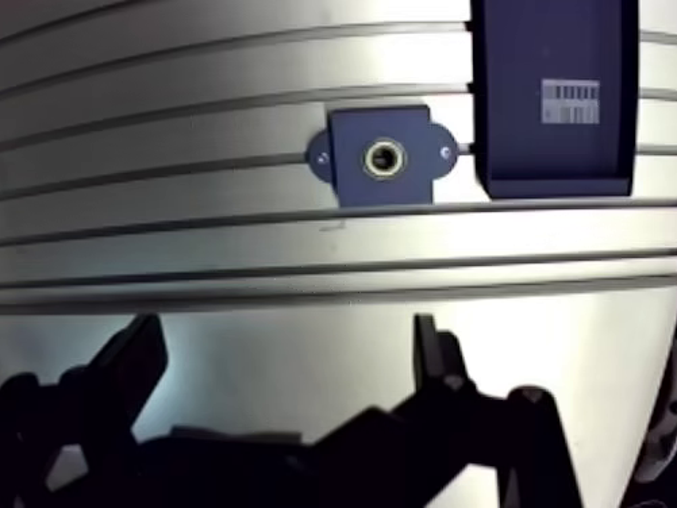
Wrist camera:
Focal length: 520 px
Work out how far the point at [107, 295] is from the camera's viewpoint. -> ~48.3 centimeters
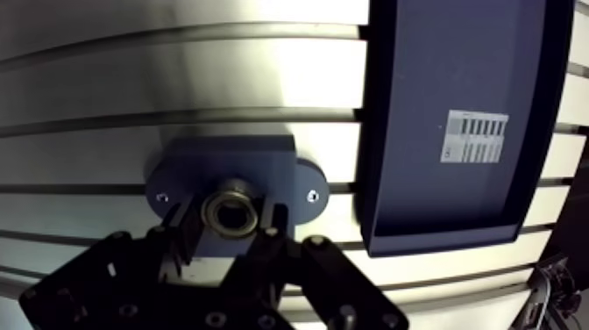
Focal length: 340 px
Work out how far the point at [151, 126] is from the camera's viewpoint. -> ~19.4 centimeters
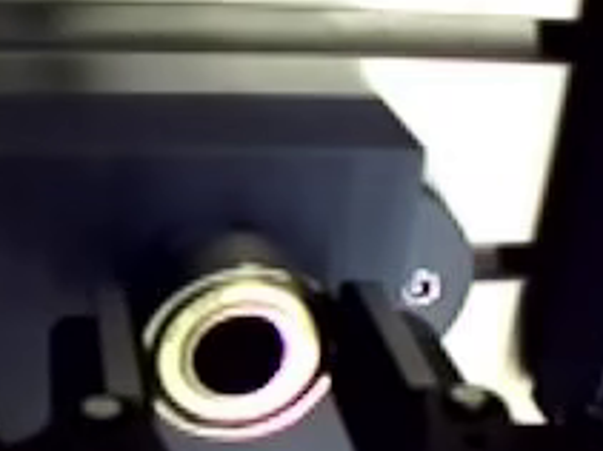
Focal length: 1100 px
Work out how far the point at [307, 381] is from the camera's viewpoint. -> ~18.4 centimeters
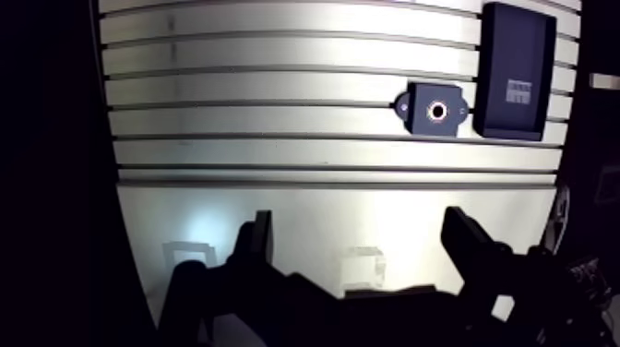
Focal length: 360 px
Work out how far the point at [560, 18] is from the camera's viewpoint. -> ~42.9 centimeters
